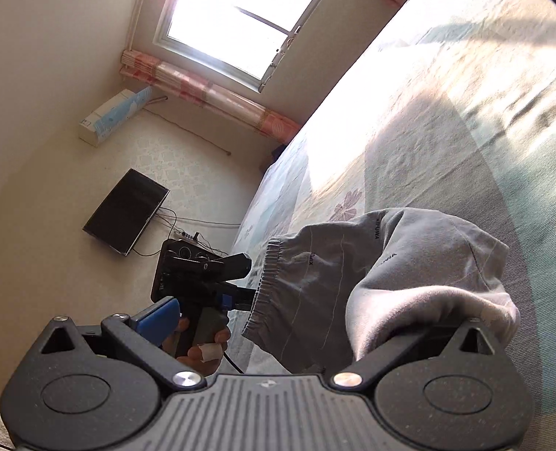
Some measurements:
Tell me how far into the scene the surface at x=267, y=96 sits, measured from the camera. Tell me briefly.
Approximately 2.60 metres.
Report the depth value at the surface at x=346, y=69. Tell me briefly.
Maybe 2.15 metres.
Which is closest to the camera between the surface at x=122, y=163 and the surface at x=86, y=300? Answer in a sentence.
The surface at x=86, y=300 is closer to the camera.
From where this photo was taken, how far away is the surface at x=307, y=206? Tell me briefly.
Depth: 0.78 metres.
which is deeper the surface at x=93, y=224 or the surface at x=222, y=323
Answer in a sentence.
The farther one is the surface at x=93, y=224.
